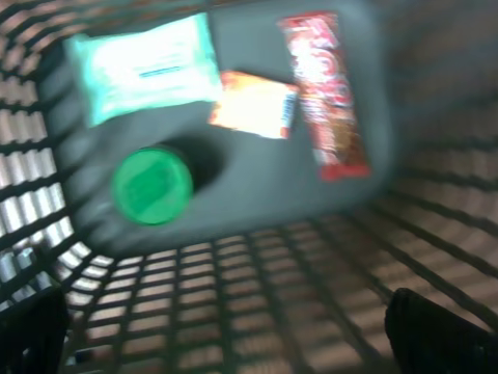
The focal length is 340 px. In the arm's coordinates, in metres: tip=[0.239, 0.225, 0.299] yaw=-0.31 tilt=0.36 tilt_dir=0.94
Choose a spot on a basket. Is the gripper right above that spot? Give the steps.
Basket: pixel (227, 291)
Where the gripper would land: (193, 188)
Gap right in the picture ~ 0.024 m
Gap up in the picture ~ -0.069 m
Picture right, in the arm's axes = (cos(yaw), sin(yaw)) = (cos(-0.31), sin(-0.31)) = (0.952, -0.305)
Picture up, in the arm's axes = (-sin(yaw), cos(yaw)) = (0.305, 0.952)
Move = gap right * picture right + gap up * picture up = 0.024 * (0.952, -0.305) + (-0.069) * (0.305, 0.952) = (0.002, -0.073) m
New position = tip + move = (0.239, 0.225) + (0.002, -0.073) = (0.241, 0.152) m
Distance to move = sqrt(0.002**2 + (-0.073)**2) = 0.073 m
Lined up (within 0.02 m)? 0.073 >= 0.02, so no
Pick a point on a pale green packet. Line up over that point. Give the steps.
Pale green packet: pixel (149, 69)
Where the gripper would land: (193, 188)
Gap right in the picture ~ -0.044 m
Gap up in the picture ~ 0.119 m
Picture right, in the arm's axes = (cos(yaw), sin(yaw)) = (cos(-0.31), sin(-0.31)) = (0.952, -0.305)
Picture up, in the arm's axes = (-sin(yaw), cos(yaw)) = (0.305, 0.952)
Move = gap right * picture right + gap up * picture up = -0.044 * (0.952, -0.305) + 0.119 * (0.305, 0.952) = (-0.006, 0.127) m
New position = tip + move = (0.239, 0.225) + (-0.006, 0.127) = (0.233, 0.352) m
Distance to move = sqrt((-0.006)**2 + 0.127**2) = 0.127 m
Lined up before the move (within 0.02 m)? 0.127 >= 0.02, so no
